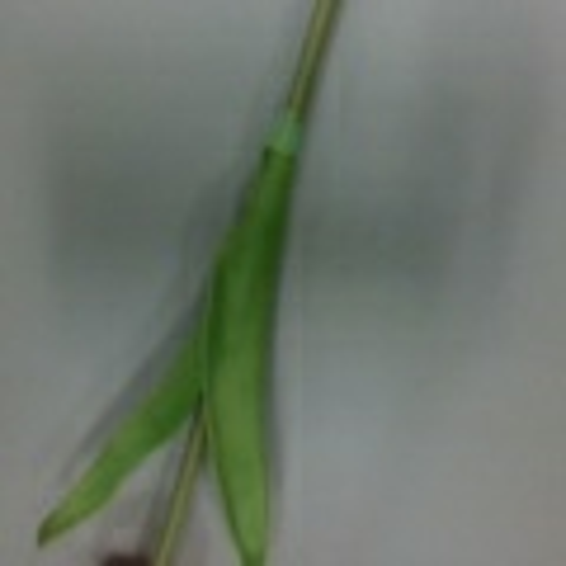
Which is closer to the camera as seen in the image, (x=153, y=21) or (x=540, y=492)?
(x=153, y=21)

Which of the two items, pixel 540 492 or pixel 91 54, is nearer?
pixel 91 54

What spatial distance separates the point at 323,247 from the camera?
18.0 cm

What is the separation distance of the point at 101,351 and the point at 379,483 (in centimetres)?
8.6

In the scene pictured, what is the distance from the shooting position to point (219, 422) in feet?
0.59

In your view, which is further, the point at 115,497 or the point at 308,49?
the point at 115,497

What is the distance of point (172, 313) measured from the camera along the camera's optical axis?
7.36 inches

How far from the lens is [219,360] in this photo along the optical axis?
0.17 m

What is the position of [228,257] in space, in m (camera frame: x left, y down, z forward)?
(0.018, -0.011, 0.168)

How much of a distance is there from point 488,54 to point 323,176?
46 mm

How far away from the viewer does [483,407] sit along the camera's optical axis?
195 mm

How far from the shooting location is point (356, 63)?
16.6 cm

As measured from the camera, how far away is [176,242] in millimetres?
180

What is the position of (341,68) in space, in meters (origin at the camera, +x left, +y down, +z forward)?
(-0.008, -0.055, 0.166)

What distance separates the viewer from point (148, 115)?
0.558 feet

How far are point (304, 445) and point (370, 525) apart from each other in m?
0.03

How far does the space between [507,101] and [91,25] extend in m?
0.10

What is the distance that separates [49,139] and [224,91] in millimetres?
44

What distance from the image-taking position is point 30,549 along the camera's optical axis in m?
0.21

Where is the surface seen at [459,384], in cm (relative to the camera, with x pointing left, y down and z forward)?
(-4.1, 2.1, 19.3)

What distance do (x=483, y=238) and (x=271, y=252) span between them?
5.3cm
